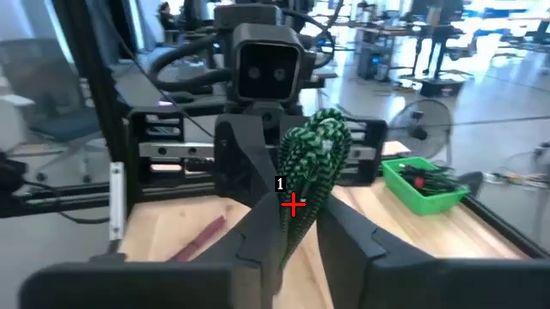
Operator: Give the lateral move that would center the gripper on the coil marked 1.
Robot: Left: 0.3 centimeters.
